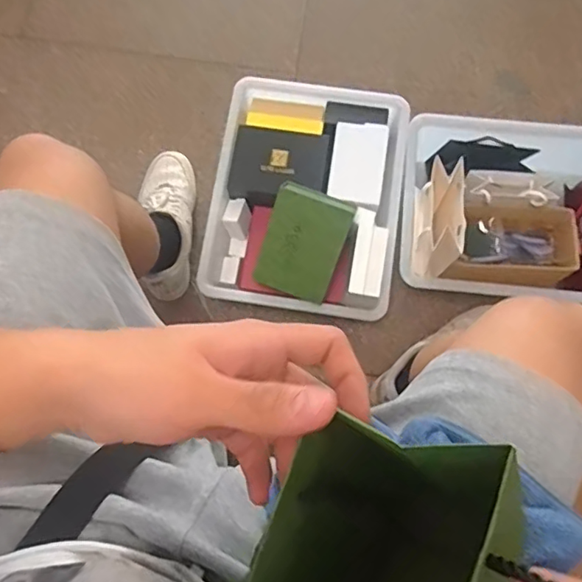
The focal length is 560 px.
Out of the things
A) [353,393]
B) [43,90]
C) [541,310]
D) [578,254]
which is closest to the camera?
[353,393]

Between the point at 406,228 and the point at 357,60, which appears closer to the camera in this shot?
the point at 406,228

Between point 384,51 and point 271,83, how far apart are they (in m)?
0.318

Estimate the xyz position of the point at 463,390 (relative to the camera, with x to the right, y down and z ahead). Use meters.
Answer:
(0.141, 0.081, 0.457)

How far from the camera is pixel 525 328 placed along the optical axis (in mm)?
482

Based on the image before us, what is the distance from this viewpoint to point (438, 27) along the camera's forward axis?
4.053ft

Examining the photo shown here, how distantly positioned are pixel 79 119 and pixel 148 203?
0.319 m

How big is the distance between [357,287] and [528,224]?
13.58 inches

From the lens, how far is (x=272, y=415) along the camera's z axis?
0.719 feet

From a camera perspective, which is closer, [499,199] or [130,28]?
[499,199]

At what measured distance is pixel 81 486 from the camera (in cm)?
41.9

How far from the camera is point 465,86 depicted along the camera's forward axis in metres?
1.189

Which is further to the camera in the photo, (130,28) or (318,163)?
(130,28)

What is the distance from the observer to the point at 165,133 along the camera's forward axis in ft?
3.907

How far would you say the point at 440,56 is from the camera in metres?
1.209

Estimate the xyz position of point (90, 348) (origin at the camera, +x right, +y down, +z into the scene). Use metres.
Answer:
(-0.093, 0.026, 0.258)

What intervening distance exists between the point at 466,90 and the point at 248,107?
0.487 metres

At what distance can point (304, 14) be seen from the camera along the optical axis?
123.7 centimetres

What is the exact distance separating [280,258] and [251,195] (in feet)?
0.492

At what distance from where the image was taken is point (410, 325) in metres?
1.068

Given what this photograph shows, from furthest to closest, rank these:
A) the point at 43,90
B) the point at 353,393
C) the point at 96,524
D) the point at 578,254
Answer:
1. the point at 43,90
2. the point at 578,254
3. the point at 96,524
4. the point at 353,393

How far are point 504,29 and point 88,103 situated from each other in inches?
37.07

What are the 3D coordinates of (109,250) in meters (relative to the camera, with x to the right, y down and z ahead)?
(-0.169, -0.037, 0.516)
